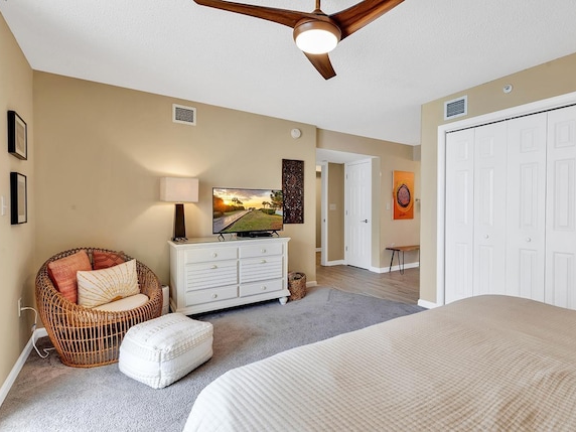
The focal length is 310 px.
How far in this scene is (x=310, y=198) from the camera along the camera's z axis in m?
4.58

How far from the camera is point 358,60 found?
2.61 m

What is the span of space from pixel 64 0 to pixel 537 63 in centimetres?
364

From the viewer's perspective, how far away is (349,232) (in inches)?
252

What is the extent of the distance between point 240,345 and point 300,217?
7.32 ft

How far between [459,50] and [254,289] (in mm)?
3075

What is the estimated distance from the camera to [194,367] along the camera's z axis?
224cm

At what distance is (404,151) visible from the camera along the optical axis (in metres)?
5.99

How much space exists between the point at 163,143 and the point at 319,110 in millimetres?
1927

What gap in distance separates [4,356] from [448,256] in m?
3.93

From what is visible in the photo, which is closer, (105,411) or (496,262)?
(105,411)

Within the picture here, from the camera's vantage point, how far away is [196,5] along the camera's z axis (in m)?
1.96

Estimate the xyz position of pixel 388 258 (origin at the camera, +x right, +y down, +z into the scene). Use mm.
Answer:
(1924, 809, 5763)

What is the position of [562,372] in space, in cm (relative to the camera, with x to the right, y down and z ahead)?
(89, 51, 95)

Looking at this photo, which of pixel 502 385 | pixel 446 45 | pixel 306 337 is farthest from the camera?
pixel 306 337

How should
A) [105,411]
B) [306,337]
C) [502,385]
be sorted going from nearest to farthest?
[502,385]
[105,411]
[306,337]

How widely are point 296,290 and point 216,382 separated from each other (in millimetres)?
3032

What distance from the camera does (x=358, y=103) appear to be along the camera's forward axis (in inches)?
144

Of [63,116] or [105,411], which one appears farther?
[63,116]

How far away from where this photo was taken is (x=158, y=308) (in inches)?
106

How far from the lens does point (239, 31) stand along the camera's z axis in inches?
87.4

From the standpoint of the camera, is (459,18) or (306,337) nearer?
(459,18)

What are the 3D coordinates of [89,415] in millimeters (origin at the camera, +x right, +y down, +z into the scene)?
(-1135, 1143, 1804)
